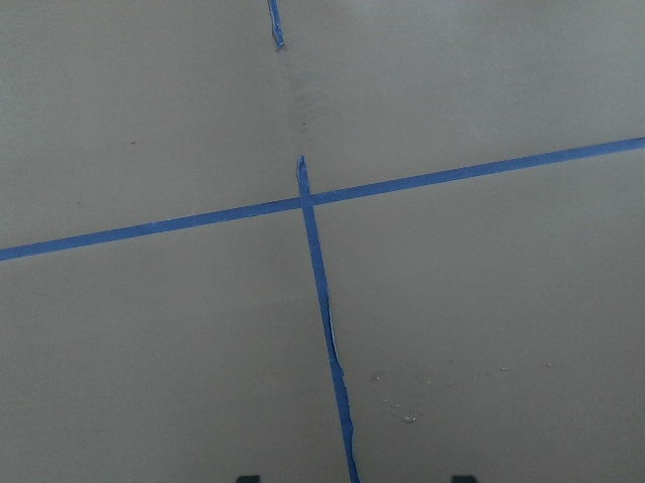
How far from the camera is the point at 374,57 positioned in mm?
432

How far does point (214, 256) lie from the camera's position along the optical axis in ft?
1.327

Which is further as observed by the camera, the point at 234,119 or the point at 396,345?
the point at 234,119

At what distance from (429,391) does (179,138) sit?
0.308m

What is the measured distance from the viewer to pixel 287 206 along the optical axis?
1.348ft

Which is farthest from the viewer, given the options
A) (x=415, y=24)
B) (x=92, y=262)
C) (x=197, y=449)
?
(x=415, y=24)

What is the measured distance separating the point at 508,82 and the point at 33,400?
49.6 centimetres

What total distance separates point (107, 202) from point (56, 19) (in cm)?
18.9

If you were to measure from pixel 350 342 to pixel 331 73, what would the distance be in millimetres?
243

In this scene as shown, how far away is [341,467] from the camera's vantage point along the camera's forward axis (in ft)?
1.235

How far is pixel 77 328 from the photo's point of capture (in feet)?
1.298

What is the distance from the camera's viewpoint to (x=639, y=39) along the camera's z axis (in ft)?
1.419

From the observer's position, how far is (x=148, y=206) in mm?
412

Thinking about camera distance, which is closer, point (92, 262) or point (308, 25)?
point (92, 262)

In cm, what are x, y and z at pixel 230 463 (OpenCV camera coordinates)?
(-7.5, 17.7, 37.8)

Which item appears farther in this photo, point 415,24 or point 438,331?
point 415,24

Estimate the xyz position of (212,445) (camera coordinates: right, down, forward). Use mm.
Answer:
(-90, 163, 380)

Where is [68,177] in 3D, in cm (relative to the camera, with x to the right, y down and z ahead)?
(-22.7, -5.9, 41.7)

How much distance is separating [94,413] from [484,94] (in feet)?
1.429

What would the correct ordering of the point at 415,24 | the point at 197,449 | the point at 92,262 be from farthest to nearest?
1. the point at 415,24
2. the point at 92,262
3. the point at 197,449

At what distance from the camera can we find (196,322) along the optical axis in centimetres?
39.6

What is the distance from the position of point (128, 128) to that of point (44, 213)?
0.105 m

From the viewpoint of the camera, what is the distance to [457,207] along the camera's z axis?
0.409 metres
